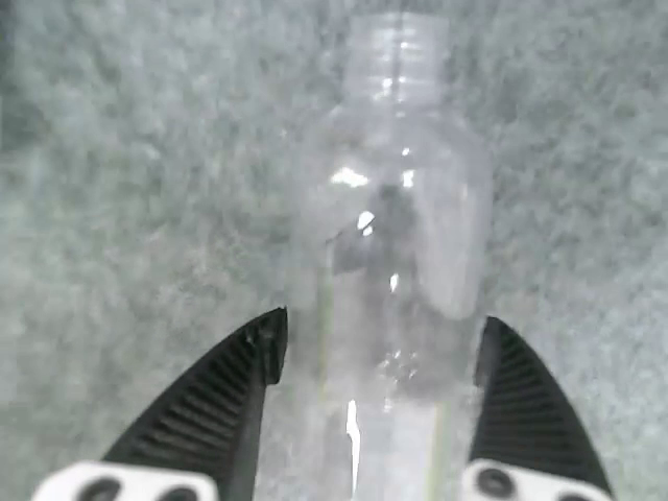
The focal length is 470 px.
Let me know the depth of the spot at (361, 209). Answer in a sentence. The z-distance from the camera to the spot at (361, 209) is 11.5 cm.
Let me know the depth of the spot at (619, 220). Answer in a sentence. The z-distance from the camera to the spot at (619, 220) is 12.7 cm.
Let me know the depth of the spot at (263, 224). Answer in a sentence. The z-distance from the camera to the spot at (263, 224) is 12.5 cm.
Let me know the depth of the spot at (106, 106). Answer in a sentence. The z-distance from the camera to the spot at (106, 106) is 11.3 cm.
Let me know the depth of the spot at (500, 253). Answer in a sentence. The z-distance from the camera to the spot at (500, 253) is 13.0 cm.
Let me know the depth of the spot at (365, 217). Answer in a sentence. The z-distance from the camera to the spot at (365, 217) is 11.6 cm.
